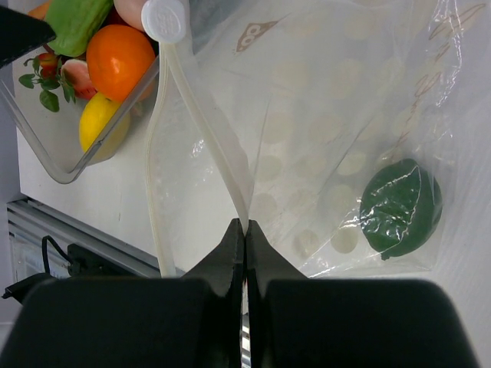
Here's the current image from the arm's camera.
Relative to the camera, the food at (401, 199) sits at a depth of 29 cm.
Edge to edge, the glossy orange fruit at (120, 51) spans 7 cm.
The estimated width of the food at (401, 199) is 8 cm.
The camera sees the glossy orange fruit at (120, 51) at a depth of 31 cm.
